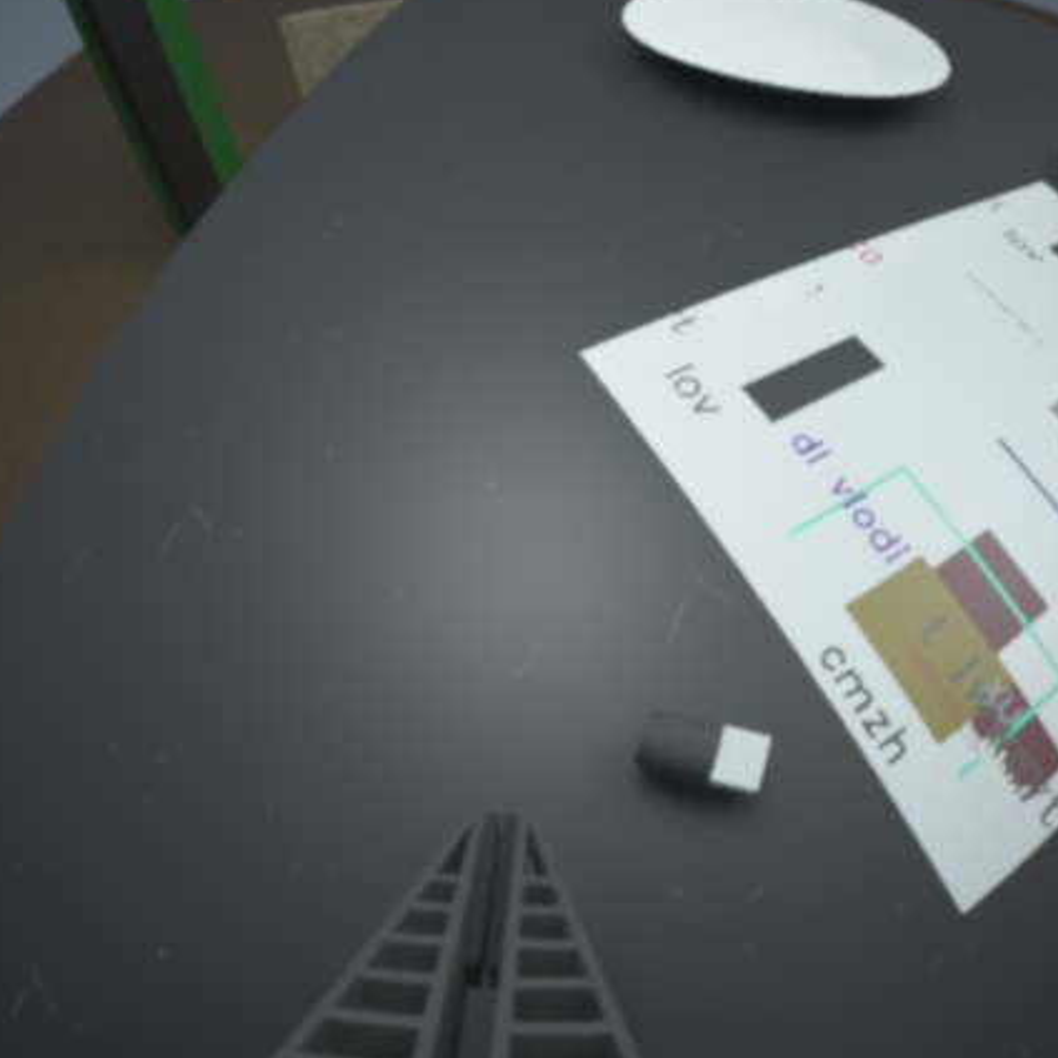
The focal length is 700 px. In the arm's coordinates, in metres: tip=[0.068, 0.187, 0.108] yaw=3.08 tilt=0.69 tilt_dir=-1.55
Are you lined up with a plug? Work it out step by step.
Plug: pixel (701, 751)
Where the gripper would land, going straight down: (534, 847)
Gap right in the picture ≈ 0.040 m
Gap up in the picture ≈ 0.019 m
Picture right, in the arm's axes = (cos(yaw), sin(yaw)) = (cos(3.08), sin(3.08)) = (-0.998, 0.062)
Picture up, in the arm's axes = (-sin(yaw), cos(yaw)) = (-0.062, -0.998)
Move = gap right · picture right + gap up · picture up = 0.040 · (-0.998, 0.062) + 0.019 · (-0.062, -0.998) = (-0.041, -0.016) m
Goal = tip + move = (0.068, 0.187) + (-0.041, -0.016) = (0.027, 0.171) m
Distance to move = √((-0.041)² + (-0.016)²) = 0.044 m
Lined up (within 0.02 m)? 0.044 ≥ 0.02, so no
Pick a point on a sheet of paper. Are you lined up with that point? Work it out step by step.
Sheet of paper: pixel (974, 498)
Where the gripper would land, going straight down: (534, 847)
Gap right in the picture ≈ 0.140 m
Gap up in the picture ≈ 0.094 m
Picture right, in the arm's axes = (cos(yaw), sin(yaw)) = (cos(3.08), sin(3.08)) = (-0.998, 0.062)
Picture up, in the arm's axes = (-sin(yaw), cos(yaw)) = (-0.062, -0.998)
Move = gap right · picture right + gap up · picture up = 0.140 · (-0.998, 0.062) + 0.094 · (-0.062, -0.998) = (-0.146, -0.085) m
Goal = tip + move = (0.068, 0.187) + (-0.146, -0.085) = (-0.078, 0.102) m
Distance to move = √((-0.146)² + (-0.085)²) = 0.169 m
Lined up (within 0.02 m)? 0.169 ≥ 0.02, so no
